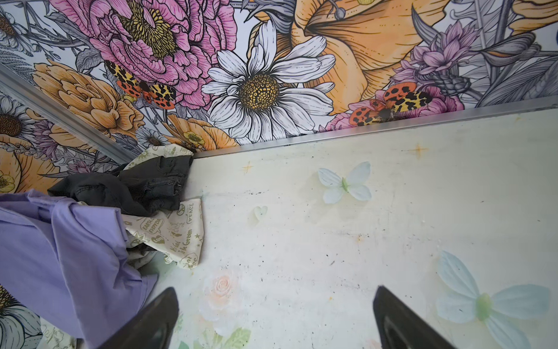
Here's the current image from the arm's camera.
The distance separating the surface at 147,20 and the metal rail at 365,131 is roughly 471mm.
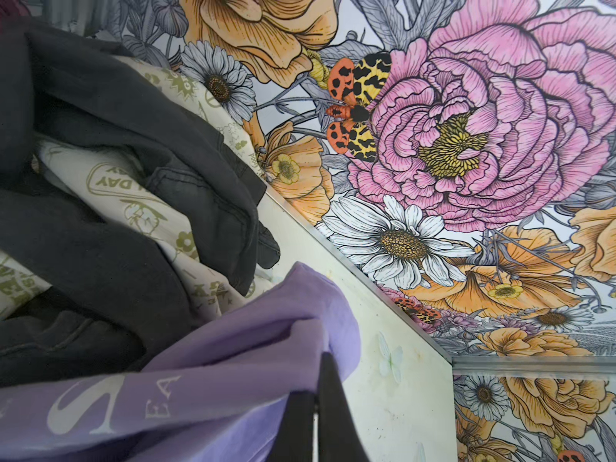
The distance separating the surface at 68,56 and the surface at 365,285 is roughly 612mm.
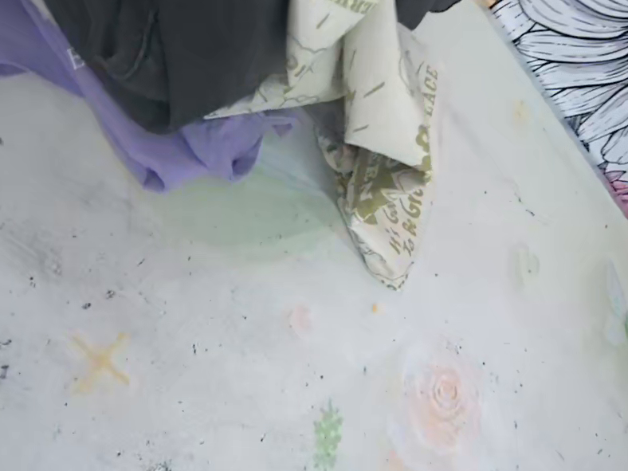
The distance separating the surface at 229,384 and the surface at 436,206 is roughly 212mm.
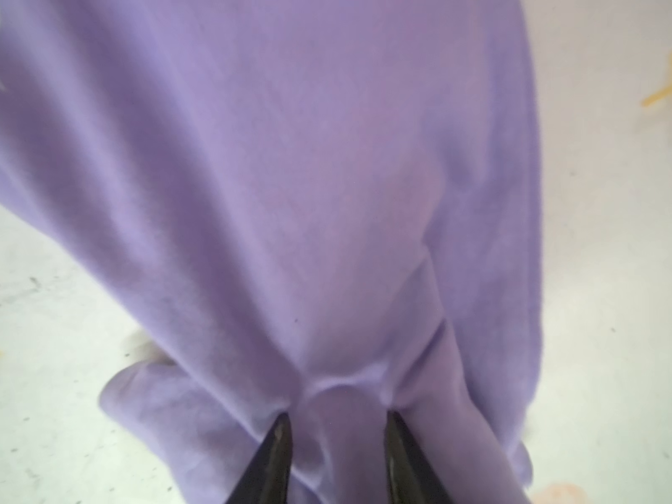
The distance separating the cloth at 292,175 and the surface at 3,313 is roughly 163mm.
